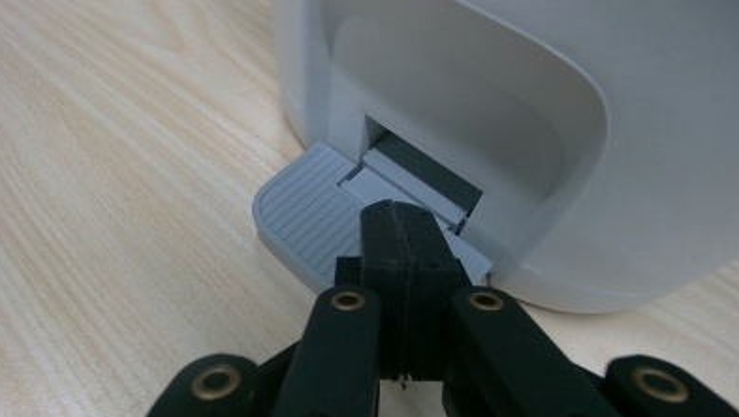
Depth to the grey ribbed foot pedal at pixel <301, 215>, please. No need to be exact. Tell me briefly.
122 mm.

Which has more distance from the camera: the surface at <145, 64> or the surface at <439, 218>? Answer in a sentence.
The surface at <145, 64> is further.

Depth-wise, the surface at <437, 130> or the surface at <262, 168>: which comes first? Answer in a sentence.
The surface at <437, 130> is the nearer one.

